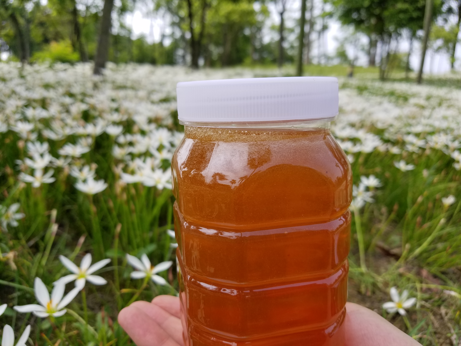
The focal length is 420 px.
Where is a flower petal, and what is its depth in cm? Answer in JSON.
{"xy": [29, 308], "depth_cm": 31.5}
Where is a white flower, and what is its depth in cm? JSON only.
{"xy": [48, 301], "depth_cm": 32.8}
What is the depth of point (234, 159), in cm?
30.0
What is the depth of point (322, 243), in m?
0.323
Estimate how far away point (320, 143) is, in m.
0.314
